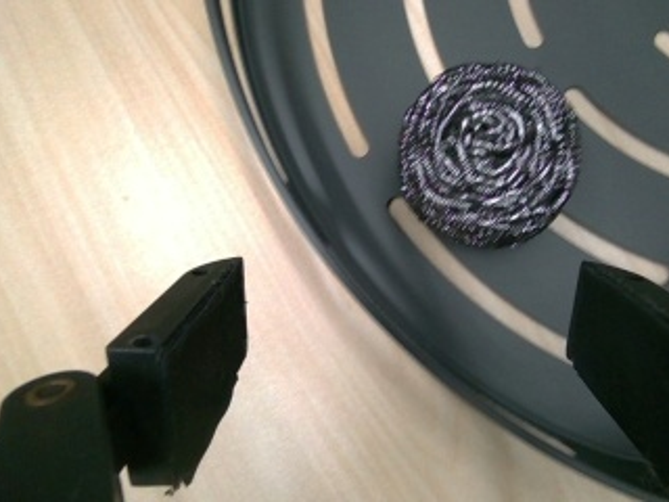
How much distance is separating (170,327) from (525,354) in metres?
0.141

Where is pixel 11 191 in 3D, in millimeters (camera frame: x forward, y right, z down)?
(200, -136, -25)

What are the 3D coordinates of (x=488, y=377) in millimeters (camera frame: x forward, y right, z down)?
(170, 59, 48)

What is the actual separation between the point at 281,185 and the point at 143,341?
121 millimetres

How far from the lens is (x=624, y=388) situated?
77 millimetres

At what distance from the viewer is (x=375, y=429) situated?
0.582ft

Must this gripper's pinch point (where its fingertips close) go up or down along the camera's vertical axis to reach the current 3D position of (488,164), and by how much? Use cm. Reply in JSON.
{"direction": "up", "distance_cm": 3.3}

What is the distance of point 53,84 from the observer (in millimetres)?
200

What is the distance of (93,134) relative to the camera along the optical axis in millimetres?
196

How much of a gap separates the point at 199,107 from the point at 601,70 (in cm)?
16.1

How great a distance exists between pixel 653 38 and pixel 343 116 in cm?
12.4

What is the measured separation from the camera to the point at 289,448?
0.596ft

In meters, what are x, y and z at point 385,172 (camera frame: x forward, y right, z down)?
(0.179, 0.020, -0.031)

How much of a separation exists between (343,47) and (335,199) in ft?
0.204

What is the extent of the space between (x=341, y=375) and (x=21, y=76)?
185 millimetres

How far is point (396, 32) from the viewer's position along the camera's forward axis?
0.591 feet

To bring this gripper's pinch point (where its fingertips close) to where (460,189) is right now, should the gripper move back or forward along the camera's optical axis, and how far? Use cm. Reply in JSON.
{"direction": "forward", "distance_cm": 2.9}

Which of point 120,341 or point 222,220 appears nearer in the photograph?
point 120,341

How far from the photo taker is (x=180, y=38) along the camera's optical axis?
0.193 meters

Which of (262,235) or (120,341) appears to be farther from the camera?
(262,235)

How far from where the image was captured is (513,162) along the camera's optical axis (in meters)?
0.137

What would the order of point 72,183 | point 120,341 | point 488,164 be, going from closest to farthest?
point 120,341 → point 488,164 → point 72,183

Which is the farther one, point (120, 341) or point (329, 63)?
point (329, 63)

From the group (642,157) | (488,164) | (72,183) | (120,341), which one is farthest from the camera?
(72,183)

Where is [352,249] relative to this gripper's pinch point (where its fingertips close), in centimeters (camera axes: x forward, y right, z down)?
(6.6, -0.9, -0.7)

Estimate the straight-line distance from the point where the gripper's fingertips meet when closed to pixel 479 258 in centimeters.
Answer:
7.4

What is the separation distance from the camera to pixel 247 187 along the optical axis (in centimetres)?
18.7
